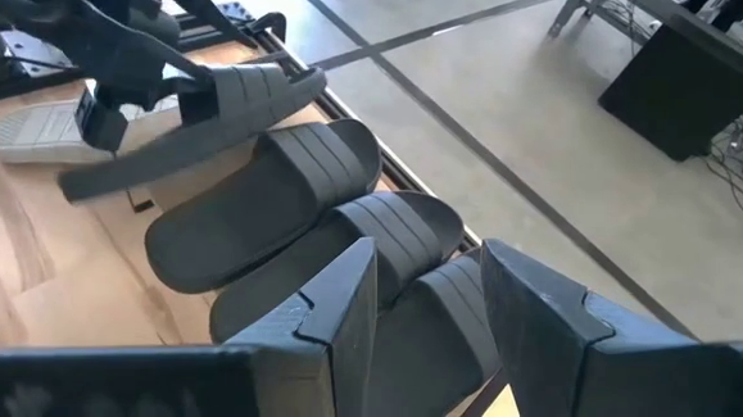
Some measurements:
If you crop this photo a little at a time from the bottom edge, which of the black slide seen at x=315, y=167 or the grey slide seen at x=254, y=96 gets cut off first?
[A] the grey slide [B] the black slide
[B] the black slide

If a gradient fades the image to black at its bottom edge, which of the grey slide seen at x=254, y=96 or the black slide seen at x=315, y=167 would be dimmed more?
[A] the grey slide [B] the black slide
[B] the black slide

